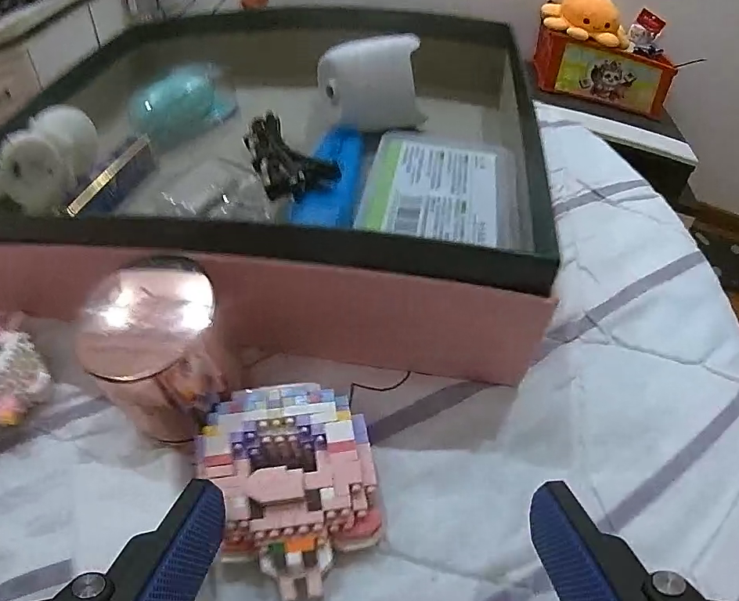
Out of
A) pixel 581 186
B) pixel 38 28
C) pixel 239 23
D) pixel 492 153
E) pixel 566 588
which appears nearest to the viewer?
pixel 566 588

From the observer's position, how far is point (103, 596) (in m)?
0.062

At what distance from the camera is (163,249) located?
0.142 meters

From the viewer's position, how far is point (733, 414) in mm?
153

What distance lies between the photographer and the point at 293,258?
0.453 feet

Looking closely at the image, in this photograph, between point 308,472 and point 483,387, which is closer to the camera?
point 308,472

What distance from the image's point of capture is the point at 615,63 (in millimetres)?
938

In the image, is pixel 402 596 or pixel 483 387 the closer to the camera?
pixel 402 596

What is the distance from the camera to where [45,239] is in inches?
5.80

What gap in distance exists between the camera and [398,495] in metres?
0.138

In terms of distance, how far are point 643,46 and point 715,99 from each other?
364 mm

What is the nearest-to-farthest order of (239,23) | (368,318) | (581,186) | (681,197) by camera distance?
(368,318) → (581,186) → (239,23) → (681,197)

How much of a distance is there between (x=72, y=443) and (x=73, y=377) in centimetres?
3.0

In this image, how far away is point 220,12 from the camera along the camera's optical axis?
0.295 m

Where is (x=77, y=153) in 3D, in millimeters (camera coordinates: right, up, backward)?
(-156, 84, -219)

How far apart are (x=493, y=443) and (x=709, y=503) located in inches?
3.43

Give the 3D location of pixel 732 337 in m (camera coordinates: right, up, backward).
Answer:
(0.171, -0.011, -0.181)

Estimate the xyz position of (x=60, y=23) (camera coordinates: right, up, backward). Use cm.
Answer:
(-71.7, 68.2, -82.8)

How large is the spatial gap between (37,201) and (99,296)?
5.22 inches

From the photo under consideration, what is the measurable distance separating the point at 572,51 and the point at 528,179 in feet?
3.397

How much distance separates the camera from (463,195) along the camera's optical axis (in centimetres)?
17.7

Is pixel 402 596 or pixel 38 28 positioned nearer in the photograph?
pixel 402 596

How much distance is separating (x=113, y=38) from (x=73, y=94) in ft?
0.205
